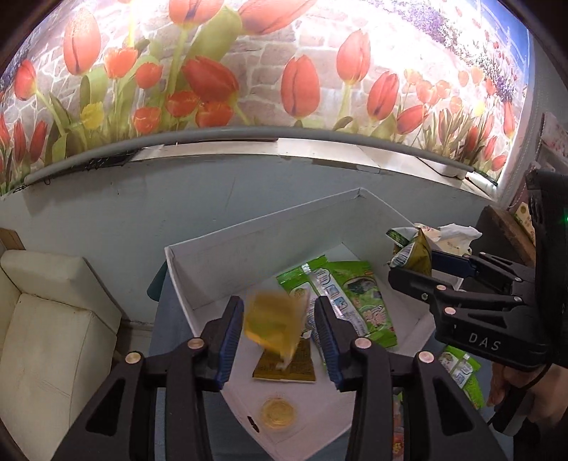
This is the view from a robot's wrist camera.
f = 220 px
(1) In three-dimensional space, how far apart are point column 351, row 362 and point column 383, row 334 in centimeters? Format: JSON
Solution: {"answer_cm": 22}
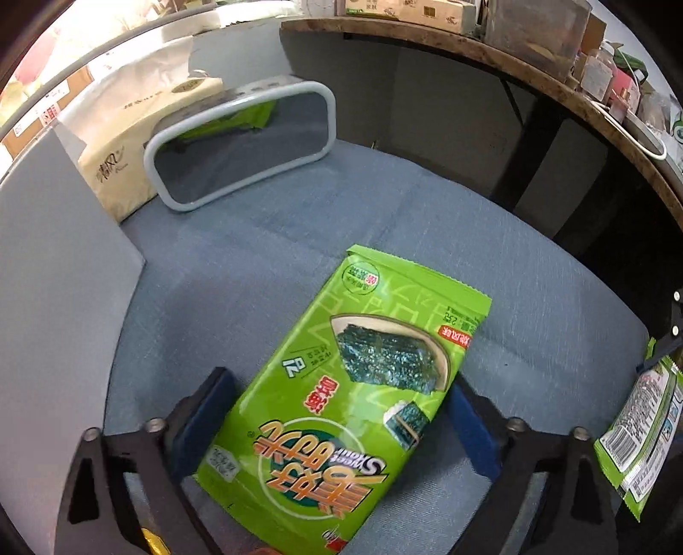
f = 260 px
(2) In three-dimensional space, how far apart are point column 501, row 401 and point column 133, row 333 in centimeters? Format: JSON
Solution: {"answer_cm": 21}
